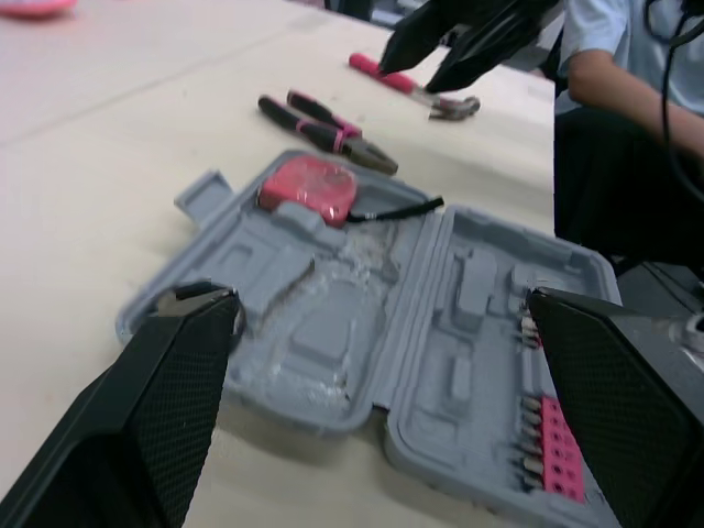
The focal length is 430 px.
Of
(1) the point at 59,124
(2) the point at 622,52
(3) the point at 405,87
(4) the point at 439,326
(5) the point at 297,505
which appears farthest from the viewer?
(2) the point at 622,52

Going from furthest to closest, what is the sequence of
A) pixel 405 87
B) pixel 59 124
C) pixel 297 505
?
pixel 405 87
pixel 59 124
pixel 297 505

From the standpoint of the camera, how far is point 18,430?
0.550 feet

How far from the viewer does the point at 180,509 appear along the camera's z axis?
7.0cm

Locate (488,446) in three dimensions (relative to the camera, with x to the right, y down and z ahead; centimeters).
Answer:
(6.2, 8.0, 19.1)

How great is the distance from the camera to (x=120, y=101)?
0.378 meters

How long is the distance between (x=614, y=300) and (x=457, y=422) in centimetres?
14.6

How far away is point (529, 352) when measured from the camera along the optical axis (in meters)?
0.229

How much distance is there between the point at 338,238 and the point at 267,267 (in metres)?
0.052

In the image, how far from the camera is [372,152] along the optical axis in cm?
37.2

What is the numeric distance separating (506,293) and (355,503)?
6.08 inches

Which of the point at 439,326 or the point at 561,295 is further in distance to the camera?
the point at 439,326

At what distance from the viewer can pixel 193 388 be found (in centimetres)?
7.5

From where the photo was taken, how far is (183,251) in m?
0.227

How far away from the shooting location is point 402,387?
19.4cm

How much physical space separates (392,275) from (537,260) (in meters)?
0.115

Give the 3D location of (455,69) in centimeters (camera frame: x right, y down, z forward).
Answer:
(5.8, -10.8, 23.3)

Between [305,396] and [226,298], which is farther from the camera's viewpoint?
[305,396]

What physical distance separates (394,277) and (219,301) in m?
0.178

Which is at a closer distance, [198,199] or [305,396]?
[305,396]

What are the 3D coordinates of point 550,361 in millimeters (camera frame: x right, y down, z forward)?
(43, 20, 93)

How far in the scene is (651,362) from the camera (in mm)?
62

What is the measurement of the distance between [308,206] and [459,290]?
0.110 m
